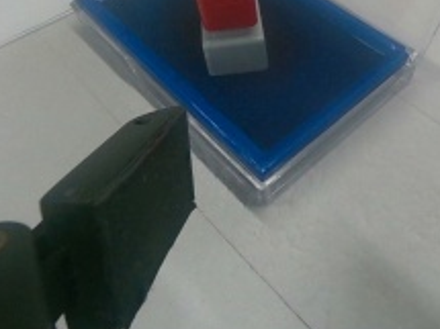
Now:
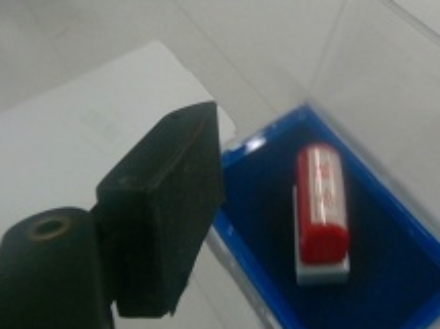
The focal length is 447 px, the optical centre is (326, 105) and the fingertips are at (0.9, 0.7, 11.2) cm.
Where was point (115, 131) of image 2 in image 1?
out of view
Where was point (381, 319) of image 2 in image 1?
[308, 98]
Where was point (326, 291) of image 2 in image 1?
[242, 79]
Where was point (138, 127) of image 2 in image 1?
out of view
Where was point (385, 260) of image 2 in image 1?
[311, 49]
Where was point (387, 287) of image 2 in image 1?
[314, 70]
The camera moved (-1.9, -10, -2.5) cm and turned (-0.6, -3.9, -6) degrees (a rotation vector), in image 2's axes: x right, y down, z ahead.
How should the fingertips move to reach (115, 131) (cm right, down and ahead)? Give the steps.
In image 1: out of view, so can't triangulate
Depth by eye ≈ 26.8 cm
Right of the camera = (x − centre x) × depth / focal length = (115 − 326) × 26.8 / 447 = -12.7 cm
Down from the camera = (y − centre y) × depth / focal length = (131 − 105) × 26.8 / 447 = 1.6 cm
Offset = (right, down, depth) − fingertips = (-12.7, 1.6, 26.8) − (0.9, 0.7, 11.2) = (-13.6, 0.9, 15.6) cm
Would closing now pinch that exact spot? no
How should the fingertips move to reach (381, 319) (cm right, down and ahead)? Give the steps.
In image 1: (308, 98)
Lens distortion: small
Without the rotation = (308, 98) rotated by (0.6, 3.9, 6) degrees = (339, 93)
Shift in y = 93 − 319 = -226 px
Pixels from centre = 93 − 105 = -12 px
Depth = (focal length × move down − pixels from centre × move ahead) / shift = (447 × (-10) − (-12) × (-2.5)) / (-226) = (-4470 − 30) / (-226) = -4500 / (-226) = 19.9 cm
Right of the camera = (x − centre x) × depth / focal length = (381 − 326) × 19.9 / 447 = 2.4 cm
Down from the camera = (y − centre y) × depth / focal length = (319 − 105) × 19.9 / 447 = 9.5 cm
Offset = (right, down, depth) − fingertips = (2.4, 9.5, 19.9) − (0.9, 0.7, 11.2) = (1.5, 8.8, 8.7) cm
Would closing now pinch that exact spot? no
